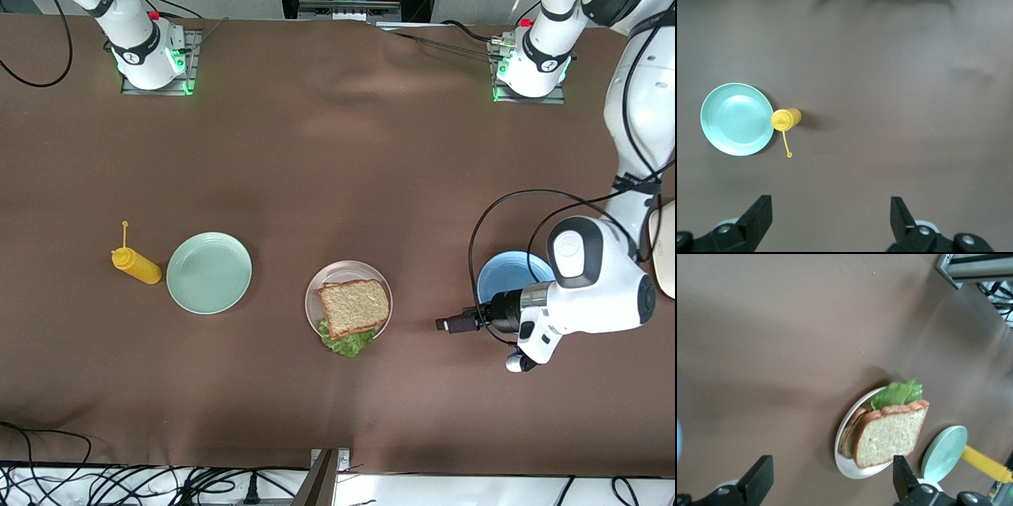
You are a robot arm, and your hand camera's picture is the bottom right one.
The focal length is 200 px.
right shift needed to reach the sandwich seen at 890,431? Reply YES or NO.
YES
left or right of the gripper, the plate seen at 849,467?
right
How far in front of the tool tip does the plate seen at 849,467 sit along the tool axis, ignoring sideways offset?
21.7cm
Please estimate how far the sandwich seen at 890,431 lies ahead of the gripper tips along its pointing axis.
18.1cm
